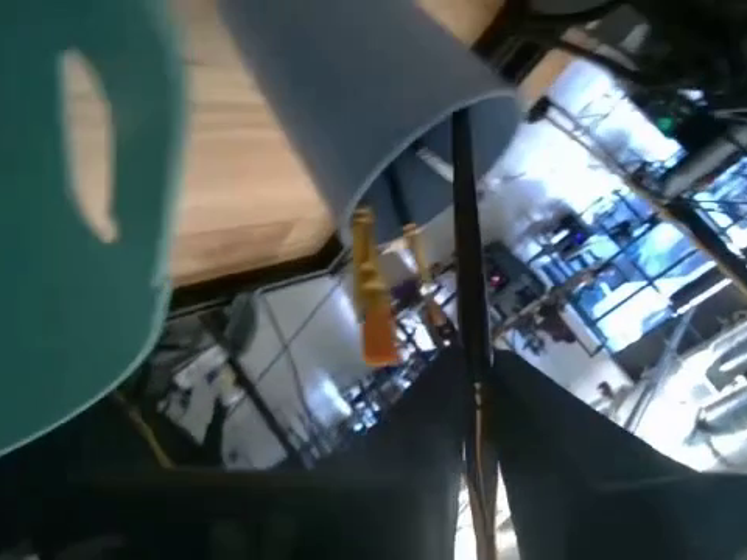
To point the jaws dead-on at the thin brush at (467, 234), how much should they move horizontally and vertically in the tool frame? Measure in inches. 0.1 left / 1.0 up
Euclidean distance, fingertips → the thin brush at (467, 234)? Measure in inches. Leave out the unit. 1.2
